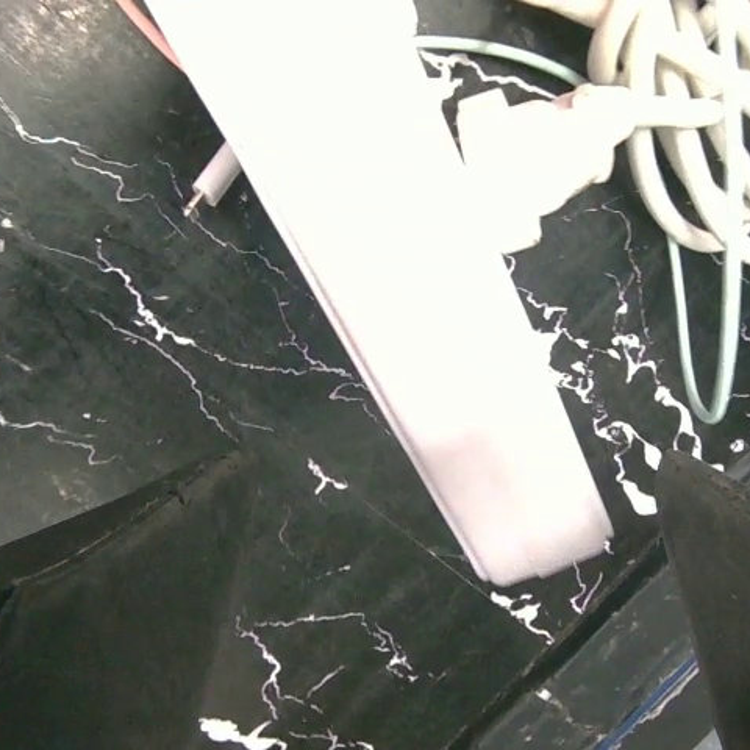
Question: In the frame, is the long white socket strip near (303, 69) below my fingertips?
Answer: no

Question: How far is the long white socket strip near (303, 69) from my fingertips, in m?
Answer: 0.087 m

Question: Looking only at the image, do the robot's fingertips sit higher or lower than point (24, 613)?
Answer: higher

